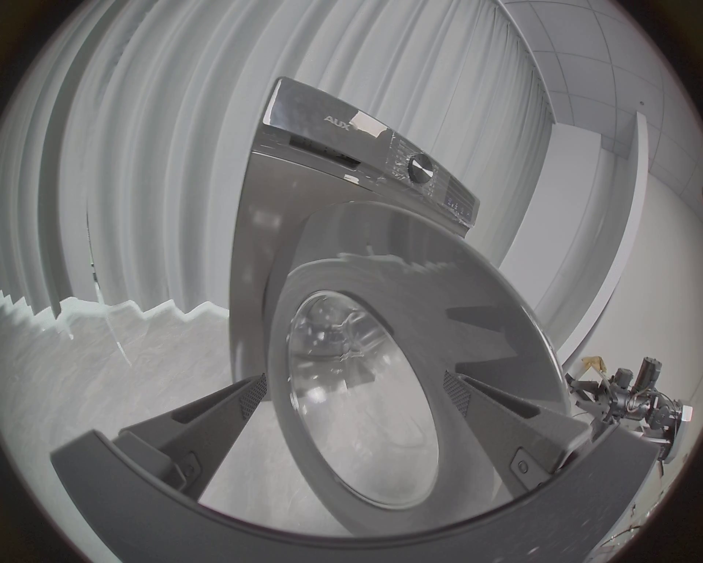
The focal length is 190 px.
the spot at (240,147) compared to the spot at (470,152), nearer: spot at (240,147)
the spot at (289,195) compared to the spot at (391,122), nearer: spot at (289,195)
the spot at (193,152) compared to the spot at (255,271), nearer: spot at (255,271)
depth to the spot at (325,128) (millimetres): 242
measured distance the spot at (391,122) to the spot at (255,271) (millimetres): 901
